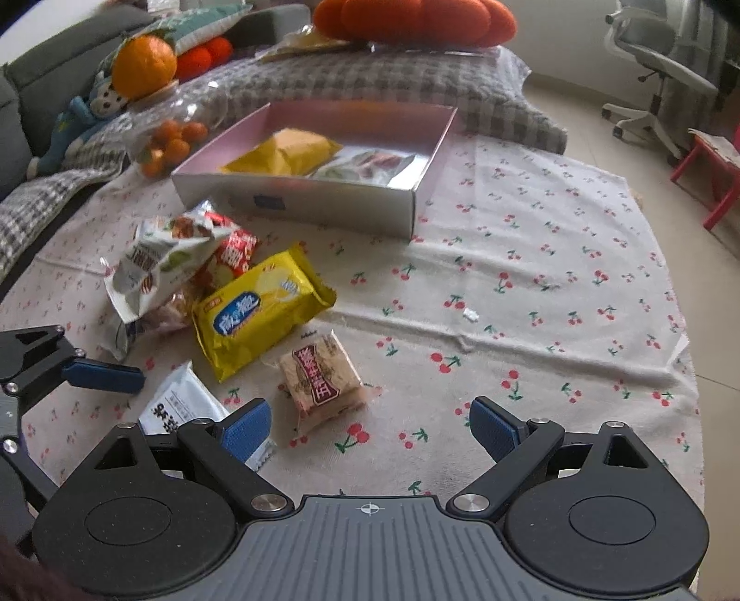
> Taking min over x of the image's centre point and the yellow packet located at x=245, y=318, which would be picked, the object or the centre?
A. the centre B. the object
B
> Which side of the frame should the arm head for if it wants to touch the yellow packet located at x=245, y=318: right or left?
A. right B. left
B
